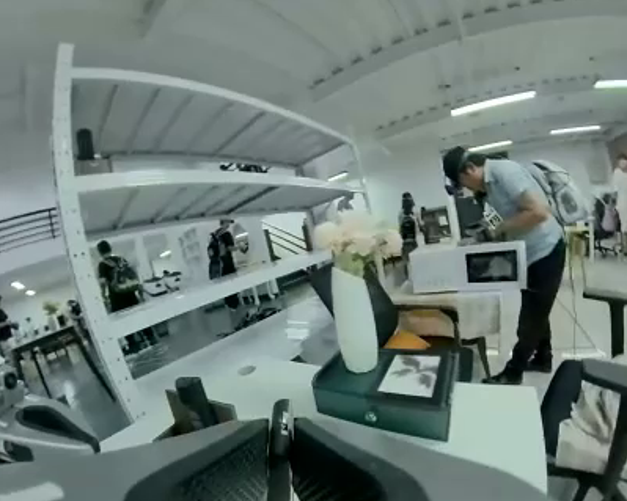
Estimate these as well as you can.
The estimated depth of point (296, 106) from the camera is two hundred sixty-five centimetres.
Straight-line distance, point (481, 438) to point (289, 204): one hundred eighty-one centimetres.
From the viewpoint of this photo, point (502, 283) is one hundred ten centimetres away.
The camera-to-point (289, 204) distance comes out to one hundred eighty-nine centimetres.
